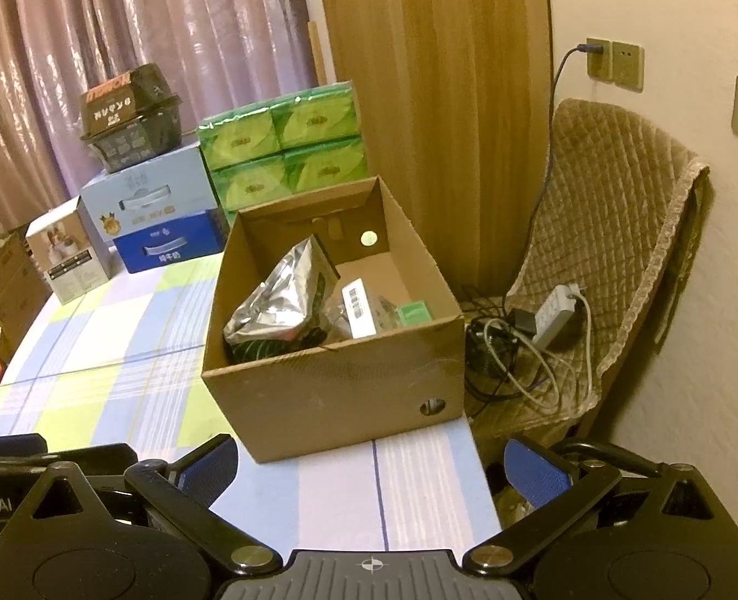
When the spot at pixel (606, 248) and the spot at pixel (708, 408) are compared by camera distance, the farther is the spot at pixel (606, 248).
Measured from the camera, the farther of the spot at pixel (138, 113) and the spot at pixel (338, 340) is the spot at pixel (138, 113).
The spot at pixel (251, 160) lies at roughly 25 in from the camera.
